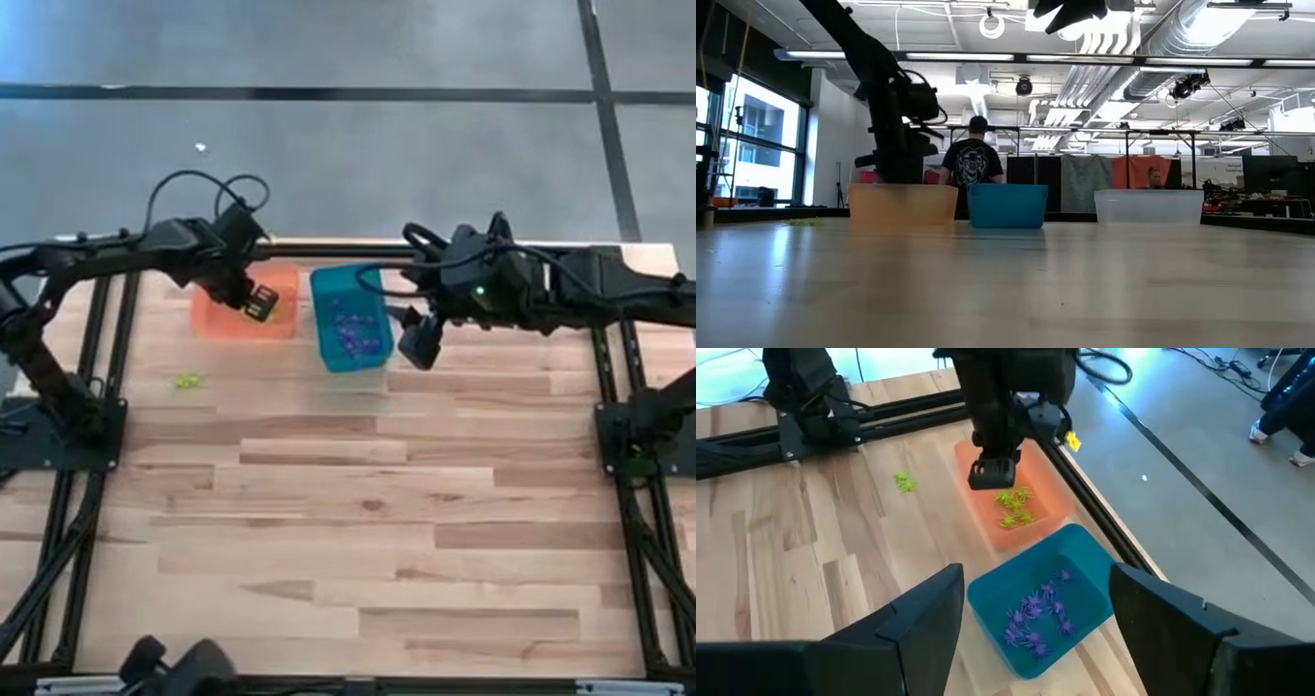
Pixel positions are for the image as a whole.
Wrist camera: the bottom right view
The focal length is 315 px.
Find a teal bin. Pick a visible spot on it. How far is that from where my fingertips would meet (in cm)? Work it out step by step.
Where the fingertips would meet: at (1041, 575), depth ≈ 10.9 cm
Teal bin: at (1077, 580), depth ≈ 45.5 cm
Ahead = object depth - fingertip depth = 45.5 - 10.9 = 34.6 cm
Right of the fingertips ≈ 8.5 cm
Down from the fingertips ≈ 6.7 cm
Total distance = √(ahead² + right² + down²) = √(34.6² + 8.5² + 6.7²) = 36.3 cm
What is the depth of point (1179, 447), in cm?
200.7
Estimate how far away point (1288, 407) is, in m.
2.148
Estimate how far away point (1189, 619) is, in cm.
6.6
